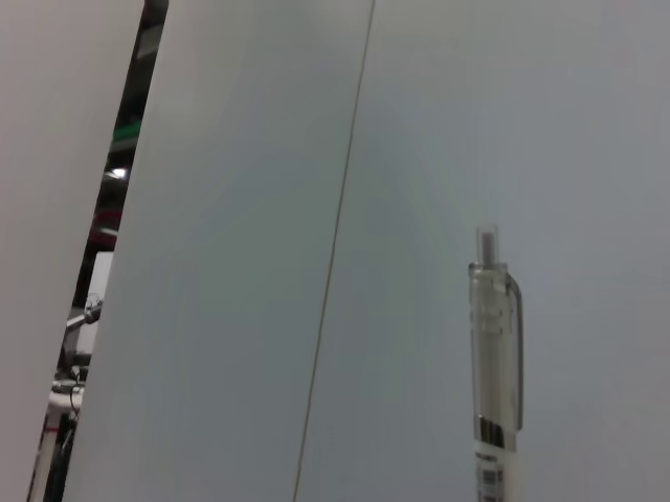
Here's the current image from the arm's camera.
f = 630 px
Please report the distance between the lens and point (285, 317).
558 mm

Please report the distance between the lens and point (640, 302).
363 mm

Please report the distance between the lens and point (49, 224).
781 mm

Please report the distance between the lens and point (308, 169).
584 mm

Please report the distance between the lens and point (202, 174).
704 mm

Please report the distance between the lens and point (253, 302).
592 mm

